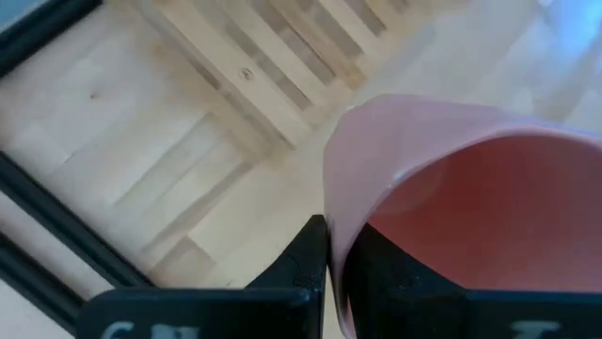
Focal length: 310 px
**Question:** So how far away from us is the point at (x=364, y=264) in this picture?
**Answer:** The camera is 2.9 in from the point at (x=364, y=264).

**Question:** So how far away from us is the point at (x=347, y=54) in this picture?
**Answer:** The camera is 8.4 in from the point at (x=347, y=54).

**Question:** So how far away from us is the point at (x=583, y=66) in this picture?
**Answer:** The camera is 19.6 in from the point at (x=583, y=66).

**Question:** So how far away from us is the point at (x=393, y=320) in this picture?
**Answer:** The camera is 2.2 in from the point at (x=393, y=320).

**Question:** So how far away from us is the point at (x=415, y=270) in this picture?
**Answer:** The camera is 2.6 in from the point at (x=415, y=270).

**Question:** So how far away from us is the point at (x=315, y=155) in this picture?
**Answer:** The camera is 15.1 in from the point at (x=315, y=155).

